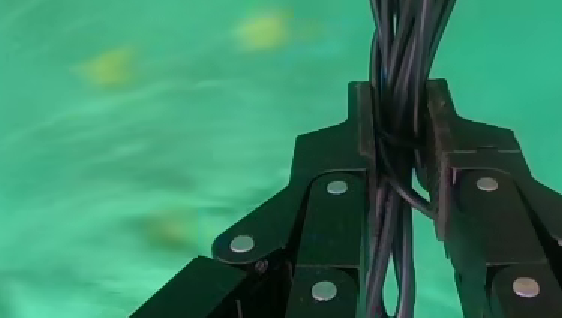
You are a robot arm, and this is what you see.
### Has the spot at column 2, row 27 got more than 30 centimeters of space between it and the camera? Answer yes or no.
No

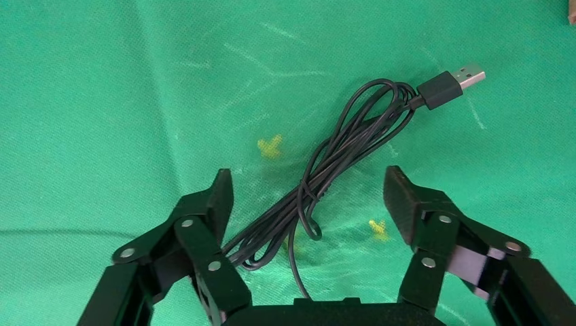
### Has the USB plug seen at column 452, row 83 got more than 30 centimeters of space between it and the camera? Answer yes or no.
No

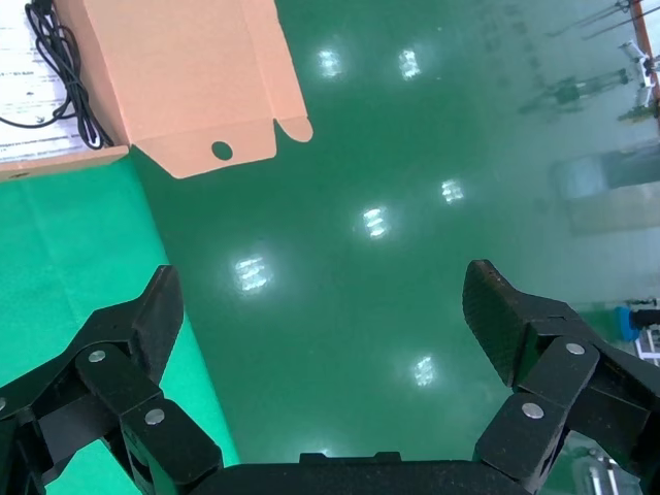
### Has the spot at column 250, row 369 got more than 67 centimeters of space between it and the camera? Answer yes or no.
No

